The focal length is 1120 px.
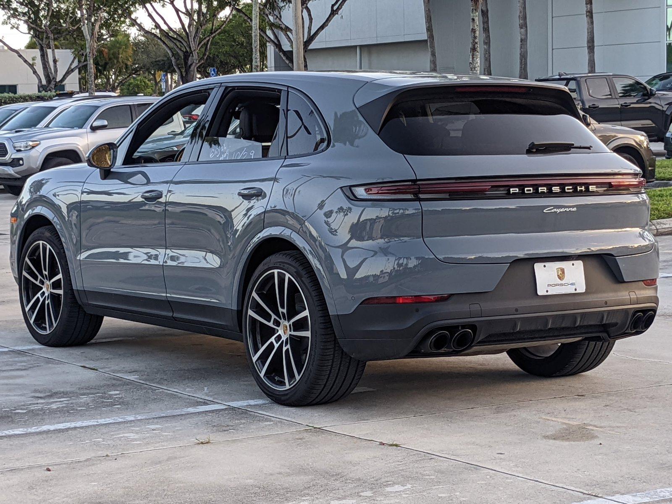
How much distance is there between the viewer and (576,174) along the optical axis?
5512 millimetres

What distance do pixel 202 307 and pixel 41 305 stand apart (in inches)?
81.5

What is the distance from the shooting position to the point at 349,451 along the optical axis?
4840 millimetres

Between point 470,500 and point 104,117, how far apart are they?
19.2 m

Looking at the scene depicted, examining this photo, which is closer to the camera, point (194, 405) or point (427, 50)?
point (194, 405)

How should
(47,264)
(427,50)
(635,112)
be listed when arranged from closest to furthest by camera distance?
(47,264), (635,112), (427,50)

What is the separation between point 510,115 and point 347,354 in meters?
1.46

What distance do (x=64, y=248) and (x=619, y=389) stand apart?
12.5 feet

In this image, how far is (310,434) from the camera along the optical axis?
17.0ft

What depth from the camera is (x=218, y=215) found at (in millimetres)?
6109

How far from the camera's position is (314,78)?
19.6 feet

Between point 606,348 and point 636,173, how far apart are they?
1.12 metres

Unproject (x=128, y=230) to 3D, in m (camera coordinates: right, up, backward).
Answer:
(-1.28, 0.13, -6.90)

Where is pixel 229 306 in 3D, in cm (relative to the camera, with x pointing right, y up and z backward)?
(-58, -30, -610)

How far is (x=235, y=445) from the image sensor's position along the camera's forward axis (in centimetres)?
501

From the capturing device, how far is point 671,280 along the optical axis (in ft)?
34.1

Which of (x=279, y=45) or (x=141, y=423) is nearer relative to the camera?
(x=141, y=423)

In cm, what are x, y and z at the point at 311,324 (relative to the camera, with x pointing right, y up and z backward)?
(-12, -36, -551)

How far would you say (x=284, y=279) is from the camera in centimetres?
571

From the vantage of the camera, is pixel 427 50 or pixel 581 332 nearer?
pixel 581 332

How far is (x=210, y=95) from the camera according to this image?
661 cm

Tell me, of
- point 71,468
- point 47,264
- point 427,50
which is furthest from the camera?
point 427,50

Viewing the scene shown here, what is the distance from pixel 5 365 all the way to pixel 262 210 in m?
2.38
